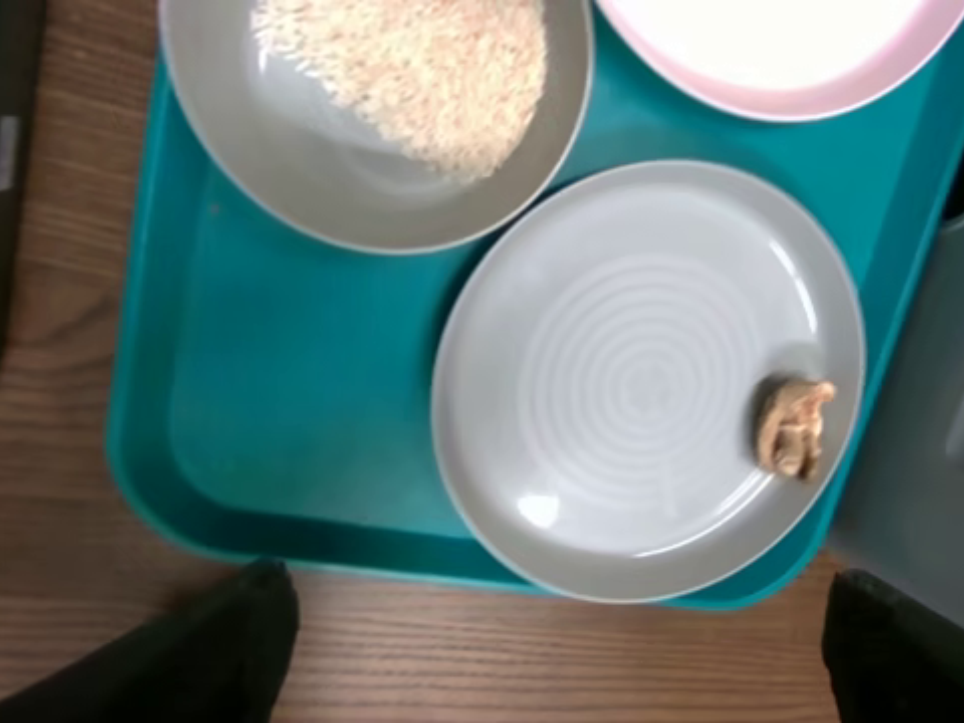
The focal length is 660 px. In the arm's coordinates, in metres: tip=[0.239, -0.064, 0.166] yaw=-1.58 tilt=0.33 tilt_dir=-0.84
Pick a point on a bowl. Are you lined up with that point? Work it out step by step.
Bowl: pixel (334, 181)
Going straight down, the gripper lands at: (453, 354)
Error right in the image ≈ -0.040 m
Error up in the image ≈ 0.063 m
Image right, in the arm's axes = (cos(yaw), sin(yaw)) = (cos(-1.58), sin(-1.58)) = (-0.009, -1.000)
Image up, in the arm's axes = (-sin(yaw), cos(yaw)) = (1.000, -0.009)
Move = error right × image right + error up × image up = -0.040 × (-0.009, -1.000) + 0.063 × (1.000, -0.009) = (0.063, 0.039) m
New position = tip + move = (0.239, -0.064) + (0.063, 0.039) = (0.302, -0.025) m
Distance to move = √(0.063² + 0.039²) = 0.074 m
Lined up (within 0.02 m)? 0.074 ≥ 0.02, so no
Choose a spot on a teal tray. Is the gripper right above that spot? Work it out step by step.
Teal tray: pixel (272, 458)
Going straight down, the gripper lands at: (453, 354)
Error right in the image ≈ -0.071 m
Error up in the image ≈ -0.042 m
Image right, in the arm's axes = (cos(yaw), sin(yaw)) = (cos(-1.58), sin(-1.58)) = (-0.009, -1.000)
Image up, in the arm's axes = (-sin(yaw), cos(yaw)) = (1.000, -0.009)
Move = error right × image right + error up × image up = -0.071 × (-0.009, -1.000) + (-0.042) × (1.000, -0.009) = (-0.041, 0.071) m
New position = tip + move = (0.239, -0.064) + (-0.041, 0.071) = (0.198, 0.007) m
Distance to move = √((-0.041)² + 0.071²) = 0.082 m
Lined up (within 0.02 m)? 0.082 ≥ 0.02, so no
